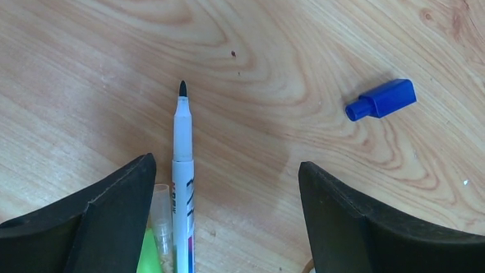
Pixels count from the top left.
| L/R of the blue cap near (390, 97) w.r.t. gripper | Right. |
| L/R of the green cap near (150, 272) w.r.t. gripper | Left. |
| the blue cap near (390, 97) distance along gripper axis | 32 millimetres. |
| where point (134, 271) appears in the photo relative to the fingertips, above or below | Below. |
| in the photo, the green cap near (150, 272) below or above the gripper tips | Below. |
